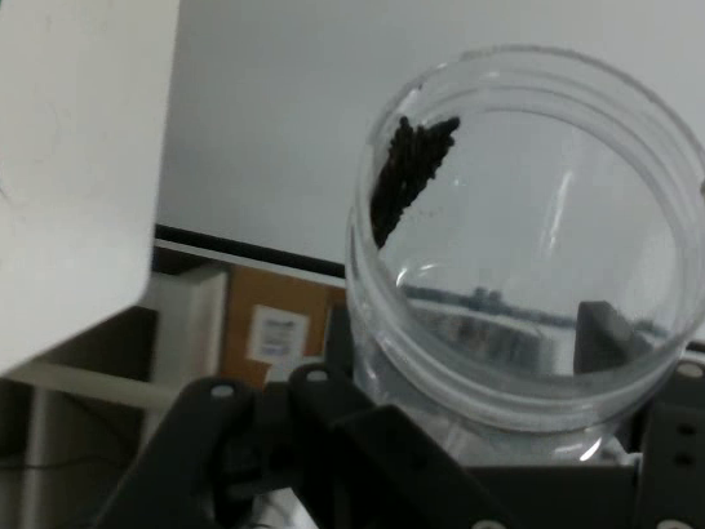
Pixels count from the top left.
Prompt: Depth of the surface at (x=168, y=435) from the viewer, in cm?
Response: around 12.5 cm

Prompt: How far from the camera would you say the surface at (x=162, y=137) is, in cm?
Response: around 78.2 cm

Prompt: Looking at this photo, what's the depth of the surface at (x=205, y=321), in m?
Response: around 1.263 m

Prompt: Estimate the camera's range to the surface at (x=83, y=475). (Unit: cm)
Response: around 137.9 cm

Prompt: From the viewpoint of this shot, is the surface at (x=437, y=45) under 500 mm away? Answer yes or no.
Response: no

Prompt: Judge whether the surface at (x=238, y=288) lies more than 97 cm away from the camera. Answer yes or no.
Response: yes

